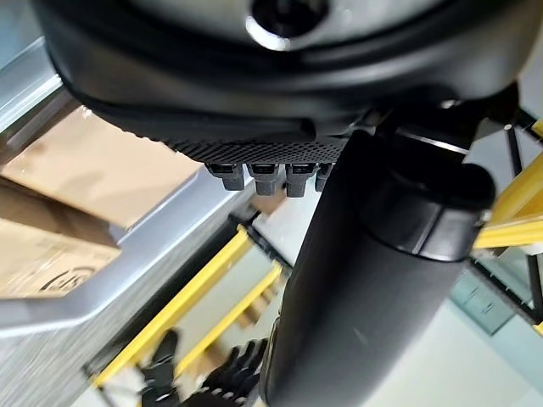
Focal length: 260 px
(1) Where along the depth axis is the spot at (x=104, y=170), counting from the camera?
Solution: 0.396 m
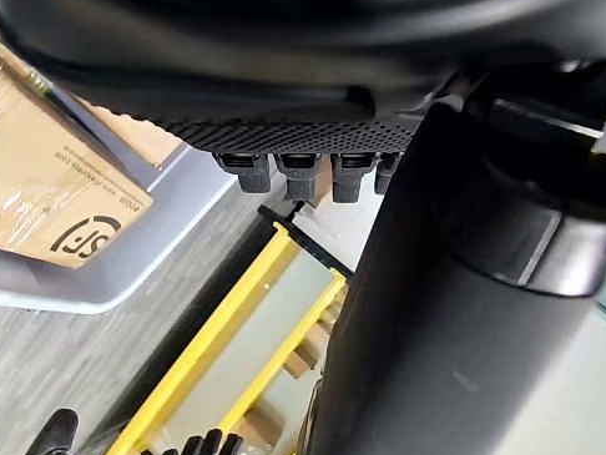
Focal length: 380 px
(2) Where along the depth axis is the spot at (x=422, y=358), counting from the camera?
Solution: 0.065 m
